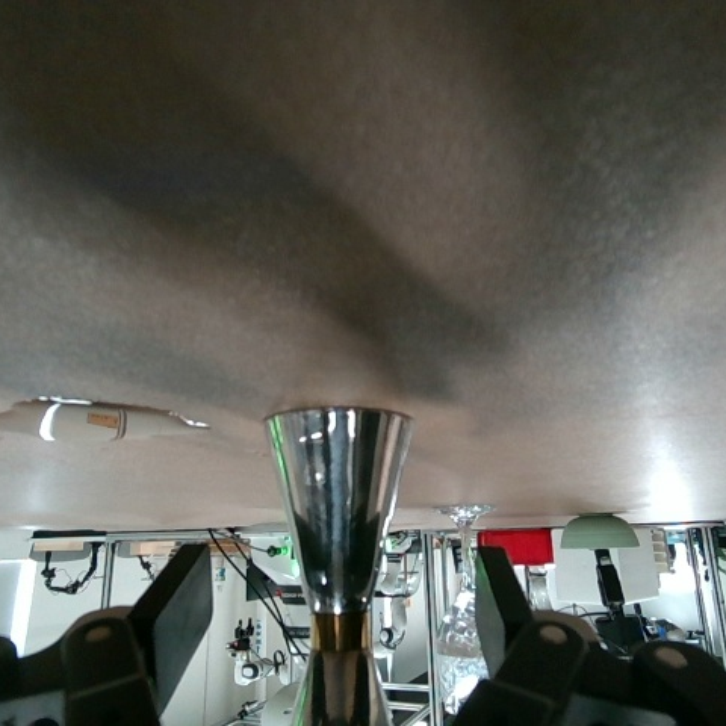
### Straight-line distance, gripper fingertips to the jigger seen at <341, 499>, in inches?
Distance from the claw tips to the jigger seen at <341, 499> is estimated at 1.5 inches.

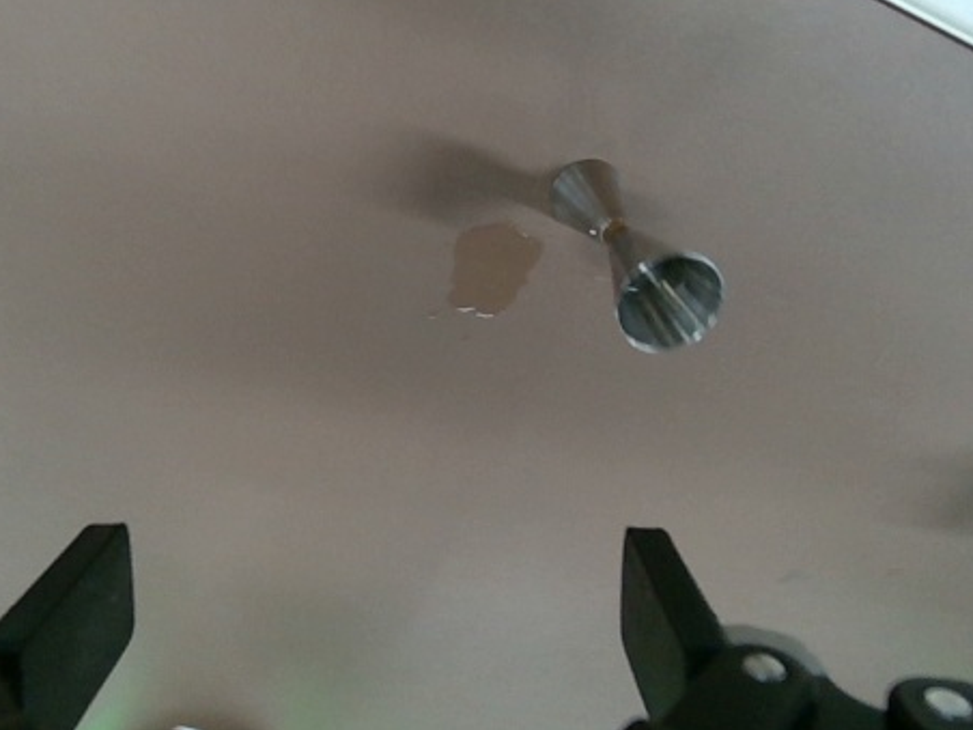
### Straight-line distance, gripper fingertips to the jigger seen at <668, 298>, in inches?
Distance from the claw tips to the jigger seen at <668, 298> is estimated at 9.2 inches.

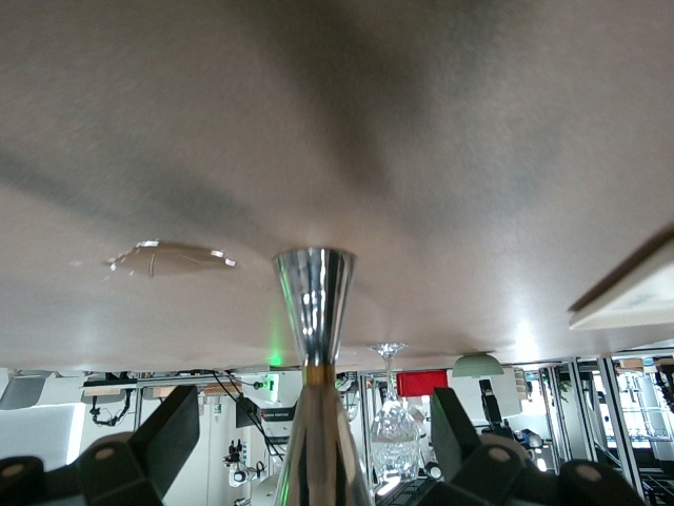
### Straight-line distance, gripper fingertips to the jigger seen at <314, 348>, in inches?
Distance from the claw tips to the jigger seen at <314, 348> is estimated at 1.0 inches.

